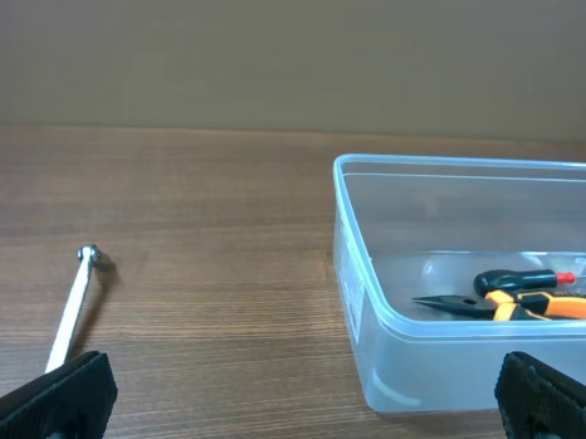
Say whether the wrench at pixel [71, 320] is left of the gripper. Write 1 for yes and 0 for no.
1

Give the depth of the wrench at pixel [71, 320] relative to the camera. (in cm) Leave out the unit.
28.6

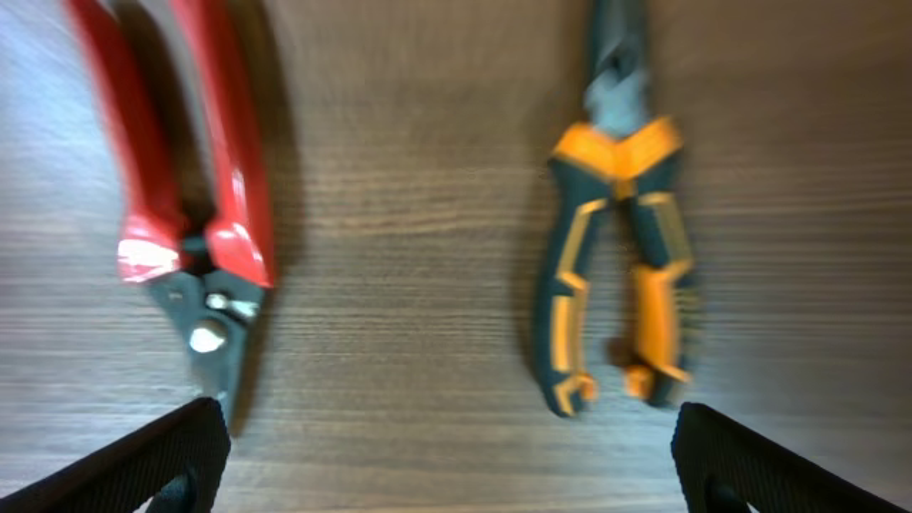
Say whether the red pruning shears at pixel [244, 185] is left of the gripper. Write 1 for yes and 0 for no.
1

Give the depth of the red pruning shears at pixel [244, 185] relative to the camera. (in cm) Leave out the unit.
14.8

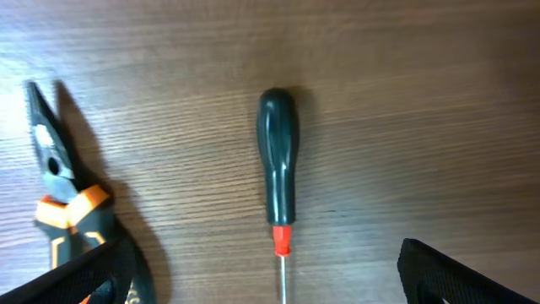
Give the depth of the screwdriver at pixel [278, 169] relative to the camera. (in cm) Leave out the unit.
14.9

